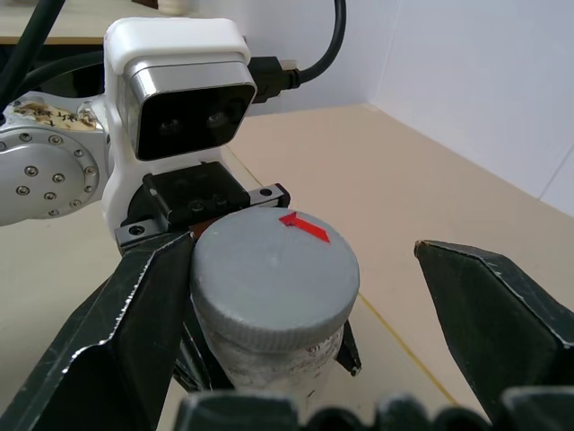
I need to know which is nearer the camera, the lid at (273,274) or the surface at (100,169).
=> lid at (273,274)
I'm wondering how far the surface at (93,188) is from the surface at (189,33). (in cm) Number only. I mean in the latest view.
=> 11.6
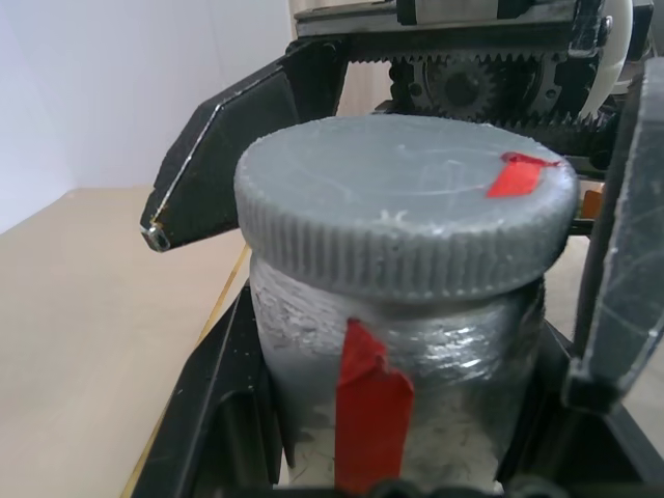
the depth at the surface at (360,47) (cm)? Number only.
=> 10.3
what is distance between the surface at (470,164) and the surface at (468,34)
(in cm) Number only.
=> 4.9
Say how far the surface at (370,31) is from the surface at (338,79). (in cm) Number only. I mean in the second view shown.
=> 1.5
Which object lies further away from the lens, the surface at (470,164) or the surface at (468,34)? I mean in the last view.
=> surface at (468,34)
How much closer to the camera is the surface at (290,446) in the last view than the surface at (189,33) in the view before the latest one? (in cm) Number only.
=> 4.5
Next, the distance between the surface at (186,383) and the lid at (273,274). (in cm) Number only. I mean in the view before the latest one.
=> 5.4
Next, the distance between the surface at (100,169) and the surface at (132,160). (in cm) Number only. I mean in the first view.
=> 5.3
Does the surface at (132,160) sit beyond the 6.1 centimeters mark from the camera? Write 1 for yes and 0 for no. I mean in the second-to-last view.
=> 1
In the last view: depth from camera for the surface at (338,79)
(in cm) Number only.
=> 11.0
